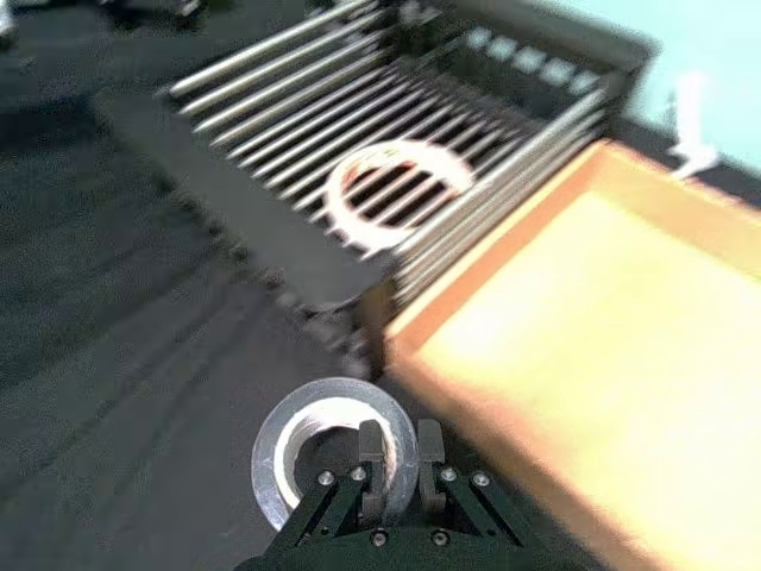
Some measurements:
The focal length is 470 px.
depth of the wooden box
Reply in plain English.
The wooden box sits about 25.4 cm away.

